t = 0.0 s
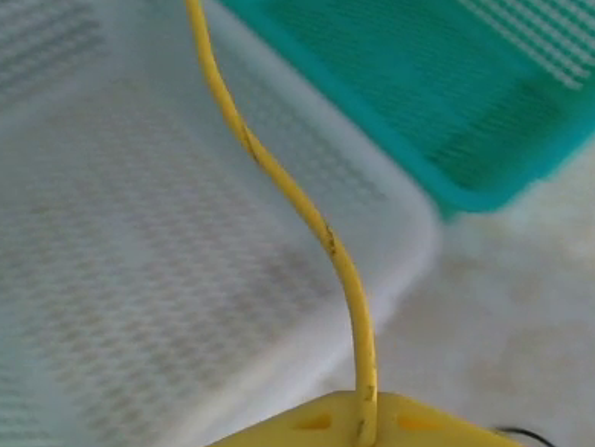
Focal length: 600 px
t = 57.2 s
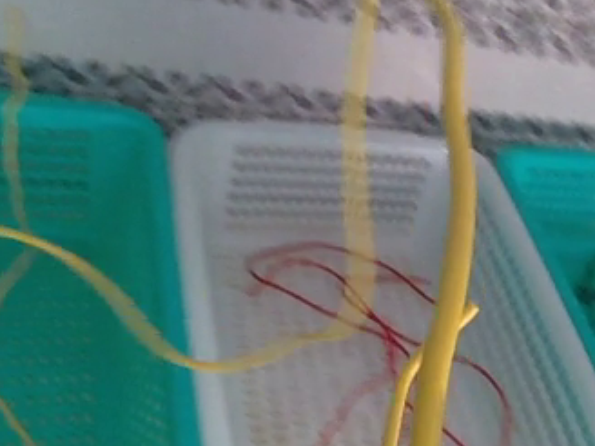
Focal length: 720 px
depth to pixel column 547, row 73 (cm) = 63.3
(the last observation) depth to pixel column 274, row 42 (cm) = 57.3
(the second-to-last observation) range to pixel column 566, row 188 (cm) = 47.5
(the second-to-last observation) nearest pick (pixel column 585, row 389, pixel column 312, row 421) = pixel column 312, row 421
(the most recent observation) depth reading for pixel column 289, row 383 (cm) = 52.2
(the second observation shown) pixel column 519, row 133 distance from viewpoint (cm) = 68.3
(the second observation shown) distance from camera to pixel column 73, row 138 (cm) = 52.7
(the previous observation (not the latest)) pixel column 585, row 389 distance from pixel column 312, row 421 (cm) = 37.9
